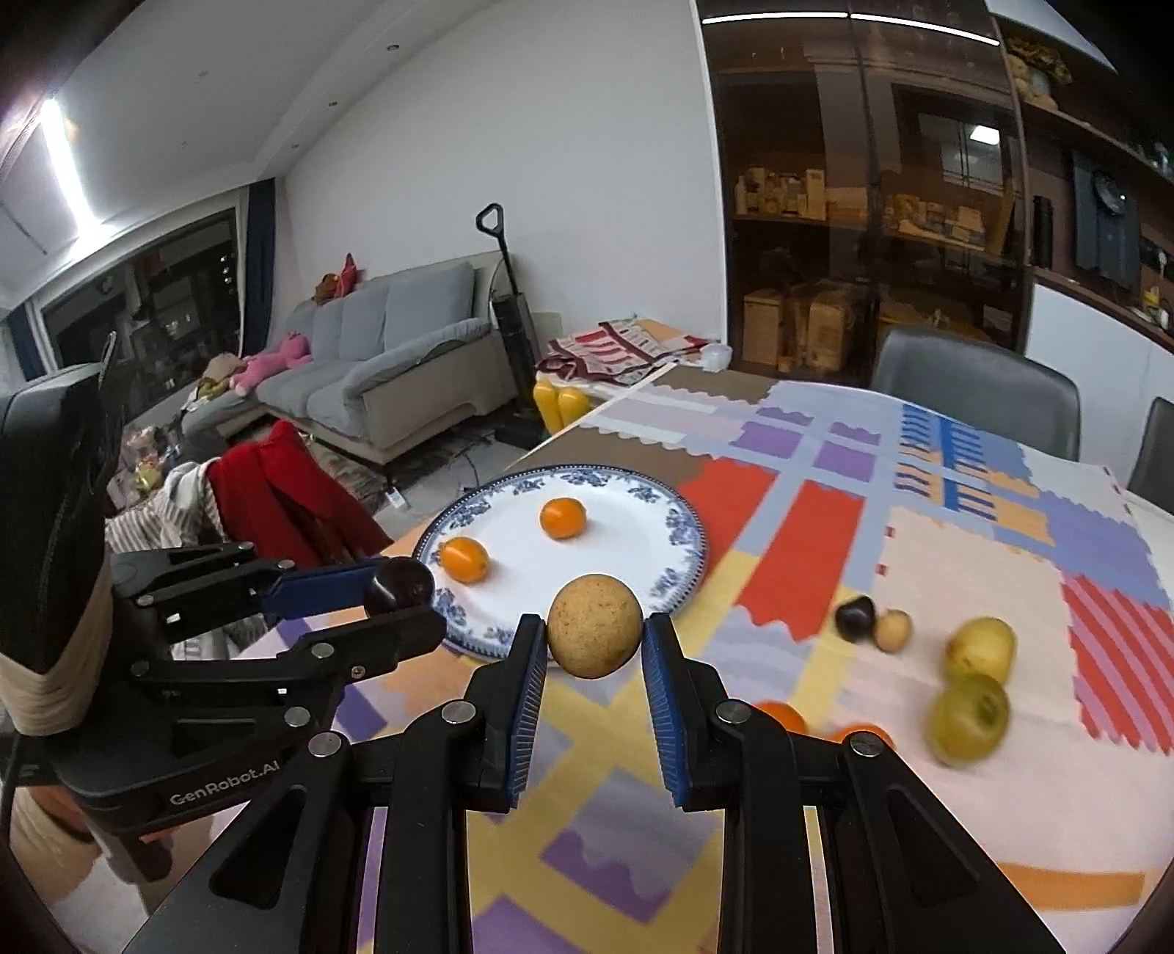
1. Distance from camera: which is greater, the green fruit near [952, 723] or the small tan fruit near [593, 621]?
green fruit
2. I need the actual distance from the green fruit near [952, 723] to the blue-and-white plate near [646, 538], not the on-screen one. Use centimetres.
24.6
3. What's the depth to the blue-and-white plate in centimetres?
33.8
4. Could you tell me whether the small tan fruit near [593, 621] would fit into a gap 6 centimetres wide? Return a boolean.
true
